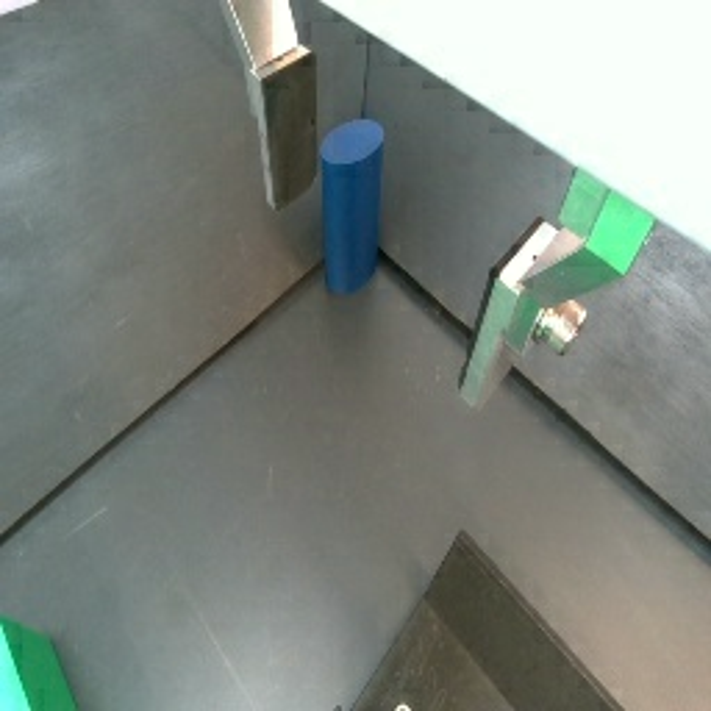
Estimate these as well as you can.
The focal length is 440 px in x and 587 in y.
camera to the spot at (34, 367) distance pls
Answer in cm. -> The spot at (34, 367) sits about 28.5 cm away.
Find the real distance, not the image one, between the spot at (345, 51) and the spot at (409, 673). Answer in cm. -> 37.4 cm
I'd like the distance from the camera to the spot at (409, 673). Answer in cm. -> 24.3 cm or so.
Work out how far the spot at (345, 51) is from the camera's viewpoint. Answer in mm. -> Roughly 391 mm.
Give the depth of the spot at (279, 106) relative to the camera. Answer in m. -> Depth: 0.121 m.
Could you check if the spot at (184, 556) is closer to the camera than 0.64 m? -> yes
